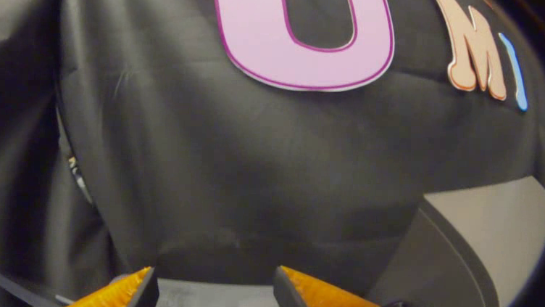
Prompt: Verify: the point at (x=317, y=63) has smaller depth from the camera than the point at (x=157, y=246).
Response: Yes.

Prompt: quick q: the point at (x=345, y=240) farther from cam than the point at (x=256, y=49)?
Response: Yes.

Prompt: How far does the camera sit from the point at (x=259, y=198)? (Unit: millimeters) Roughly is fine. Write numbers in words.
Response: Three hundred ninety-four millimetres.

Prompt: Would the point at (x=83, y=71) be more than 460 millimetres from the camera in this shot?
Response: No.

Prompt: please estimate depth for the point at (x=171, y=152)
(Unit: millimeters) Roughly is fine. Write numbers in words.
Response: Three hundred sixty millimetres.

Prompt: What is the distance between the point at (x=83, y=71) and the point at (x=259, y=198), measured point to point? (Unit: millimeters) Roughly is fine. Write numbers in words.
Response: Three hundred eighty-seven millimetres.

